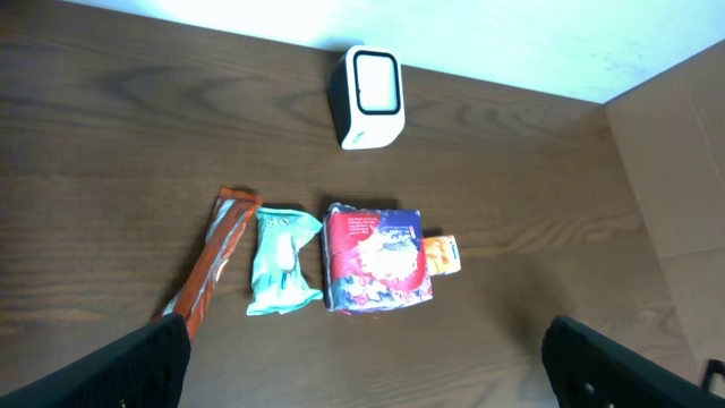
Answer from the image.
The bar wrapper seen at (x=376, y=275): left or right of the hand? right
How much approach distance remains between the fingertips and the bar wrapper seen at (x=376, y=275)? (Unit: cm) Leave out the unit. 27.9
